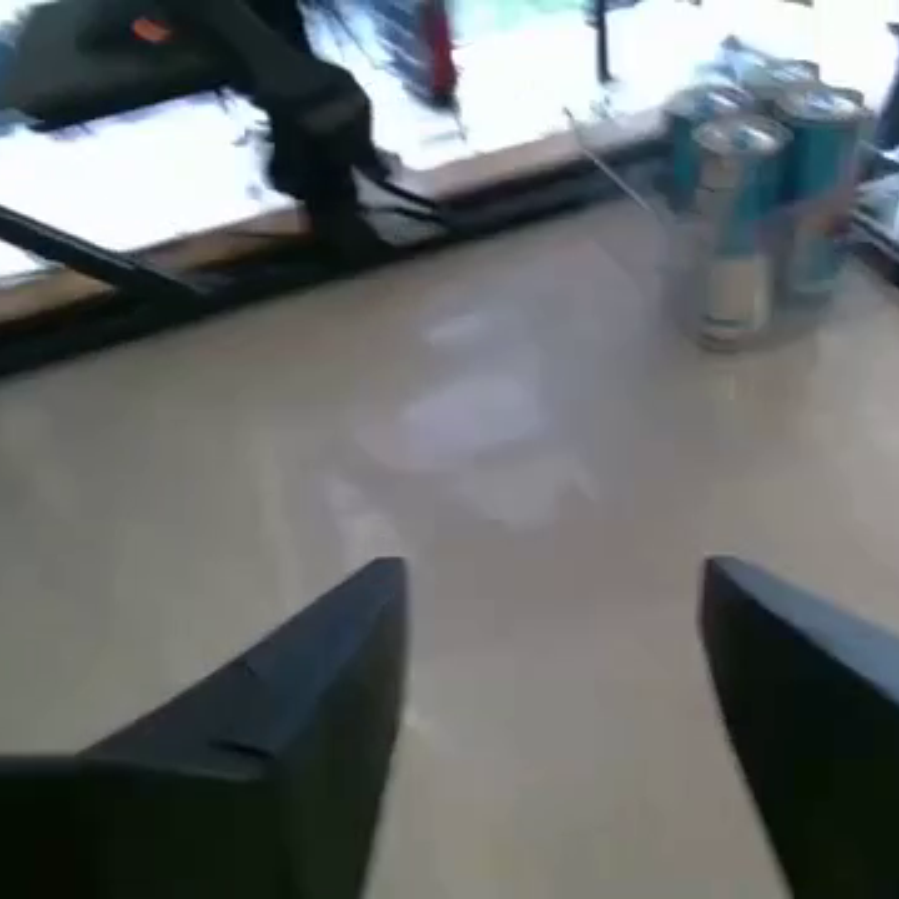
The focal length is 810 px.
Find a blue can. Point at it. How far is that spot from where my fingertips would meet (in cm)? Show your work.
Where the fingertips would meet: pixel (567, 589), depth ≈ 10.9 cm
Blue can: pixel (820, 111), depth ≈ 49.2 cm
Forward = object depth − fingertip depth = 49.2 − 10.9 = 38.3 cm
Right of the fingertips ≈ 19.2 cm
Down from the fingertips ≈ -22.7 cm
Distance = √(forward² + right² + down²) = √(38.3² + 19.2² + (-22.7)²) = 48.5 cm
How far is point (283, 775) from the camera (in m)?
0.061
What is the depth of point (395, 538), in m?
0.476
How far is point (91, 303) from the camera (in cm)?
69.5
